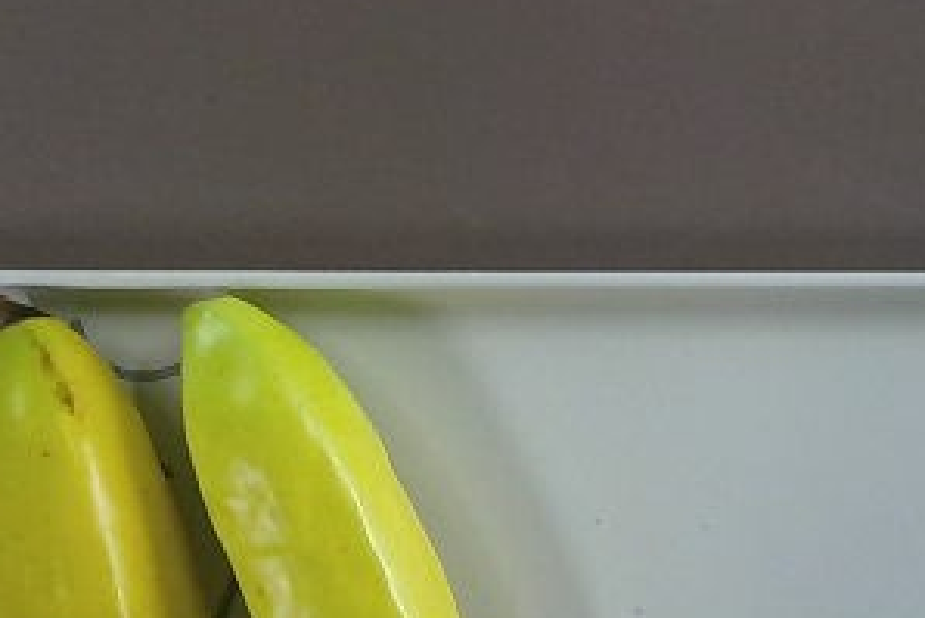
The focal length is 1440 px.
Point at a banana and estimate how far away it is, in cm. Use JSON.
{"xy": [318, 526], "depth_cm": 28.3}
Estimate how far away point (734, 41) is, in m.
0.322
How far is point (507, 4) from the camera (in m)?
0.320
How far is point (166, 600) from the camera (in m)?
0.287
